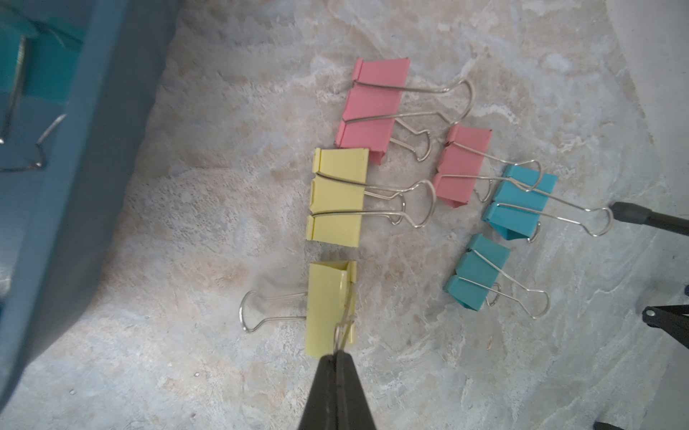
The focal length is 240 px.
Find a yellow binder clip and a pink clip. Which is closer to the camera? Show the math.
Yellow binder clip: pixel (341, 187), depth ≈ 13.4 cm
Pink clip: pixel (460, 162), depth ≈ 16.8 cm
Comparison: 13.4 < 16.8
Answer: yellow binder clip
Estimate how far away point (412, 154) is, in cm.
17.0
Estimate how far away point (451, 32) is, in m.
0.172
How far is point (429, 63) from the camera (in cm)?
16.8
